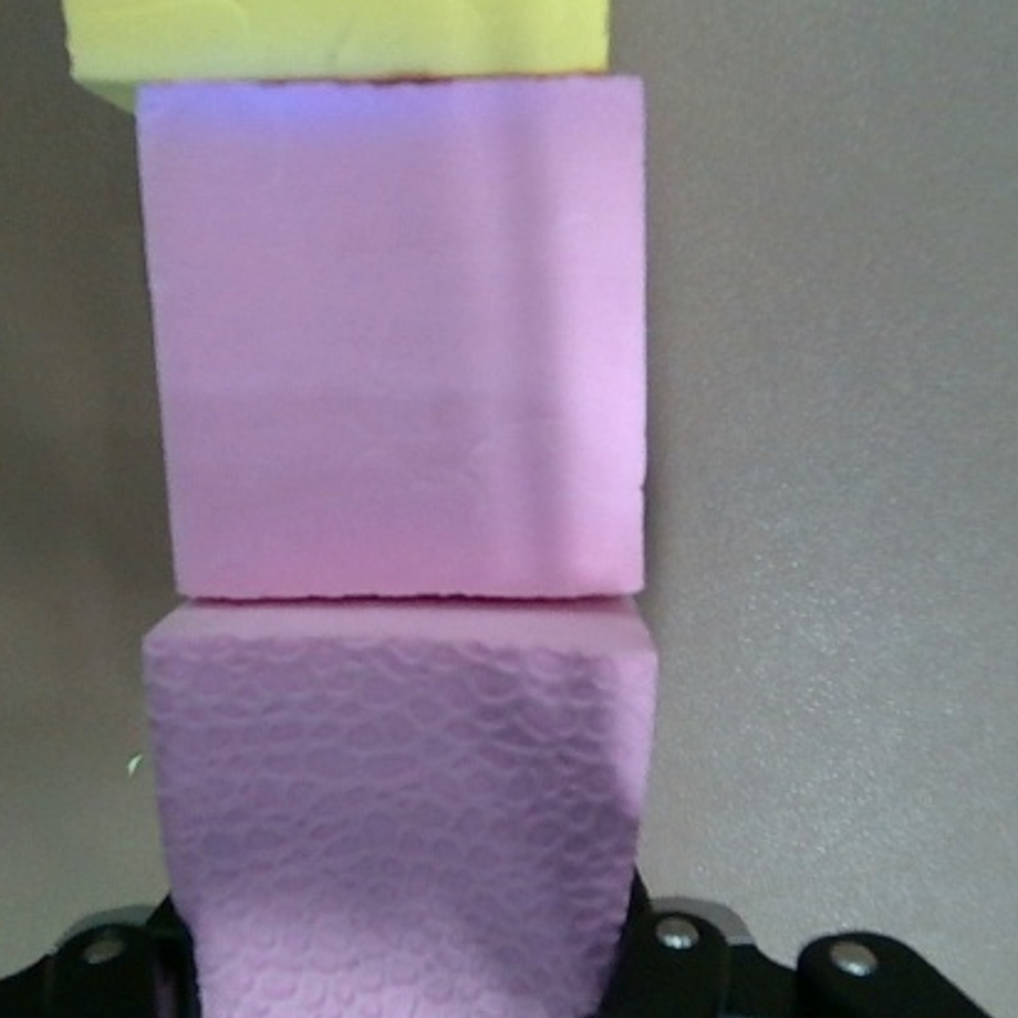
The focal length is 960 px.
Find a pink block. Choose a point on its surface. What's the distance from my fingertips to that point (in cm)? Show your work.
Where the fingertips would meet: at (423, 843), depth: about 16.4 cm
Pink block: at (397, 813), depth: about 11.8 cm
Forward = object depth - fingertip depth = 11.8 - 16.4 = -4.6 cm
Right of the fingertips: about 0.0 cm
Down from the fingertips: about -2.0 cm
Total distance = sqrt(forward^2 + right^2 + down^2) = sqrt((-4.6)^2 + 0.0^2 + (-2.0)^2) = 5.0 cm
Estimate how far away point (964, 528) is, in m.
0.172
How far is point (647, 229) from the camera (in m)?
0.166
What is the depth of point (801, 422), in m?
0.170
